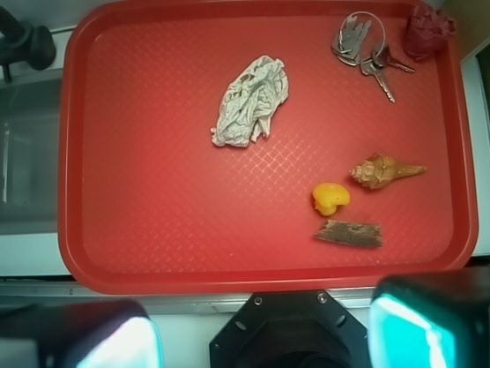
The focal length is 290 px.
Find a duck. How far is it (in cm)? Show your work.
Position in the image: (330, 199)
Endpoints: (313, 207), (344, 187)
Span in pixels = sqrt((344 - 313)**2 + (207 - 187)**2) = 37 px
True span ~ 3.4 cm
Depth = focal length * true span / span in pixels = 290 * 3.4 / 37 = 26.6 cm
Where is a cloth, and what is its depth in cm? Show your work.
Position in the image: (251, 101)
Endpoints: (231, 145), (274, 59)
Span in pixels = sqrt((274 - 231)**2 + (145 - 59)**2) = 96 px
True span ~ 8.8 cm
Depth = focal length * true span / span in pixels = 290 * 8.8 / 96 = 26.6 cm
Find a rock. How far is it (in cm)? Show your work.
Position in the image: (350, 233)
Endpoints: (318, 230), (382, 237)
Span in pixels = sqrt((382 - 318)**2 + (237 - 230)**2) = 64 px
True span ~ 6.2 cm
Depth = focal length * true span / span in pixels = 290 * 6.2 / 64 = 28.1 cm
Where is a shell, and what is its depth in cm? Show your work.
Position in the image: (385, 171)
Endpoints: (382, 154), (391, 181)
Span in pixels = sqrt((391 - 382)**2 + (181 - 154)**2) = 28 px
True span ~ 2.6 cm
Depth = focal length * true span / span in pixels = 290 * 2.6 / 28 = 26.9 cm
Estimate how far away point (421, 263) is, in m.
0.286
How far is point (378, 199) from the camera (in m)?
0.290
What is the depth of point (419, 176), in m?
0.293
